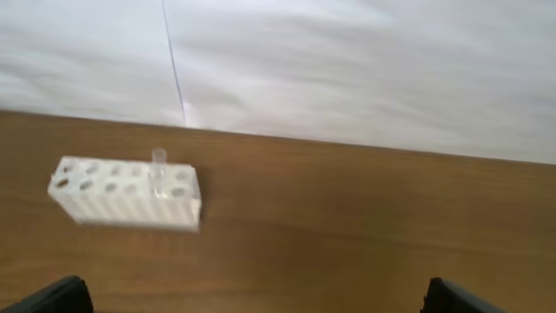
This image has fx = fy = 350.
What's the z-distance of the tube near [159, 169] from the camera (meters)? 0.443 meters
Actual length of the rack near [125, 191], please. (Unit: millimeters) 191 millimeters
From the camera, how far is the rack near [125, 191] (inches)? 17.1 inches
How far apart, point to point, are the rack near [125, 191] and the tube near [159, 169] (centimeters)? 5.0 centimeters
